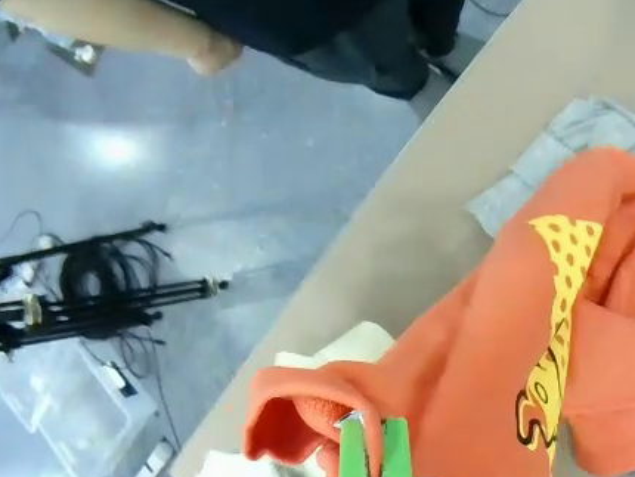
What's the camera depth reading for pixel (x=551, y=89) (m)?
0.43 m
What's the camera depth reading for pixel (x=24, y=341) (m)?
1.19 m
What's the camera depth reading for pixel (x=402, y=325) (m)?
0.50 m
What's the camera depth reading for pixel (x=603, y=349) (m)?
0.35 m
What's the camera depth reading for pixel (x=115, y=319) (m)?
1.58 m
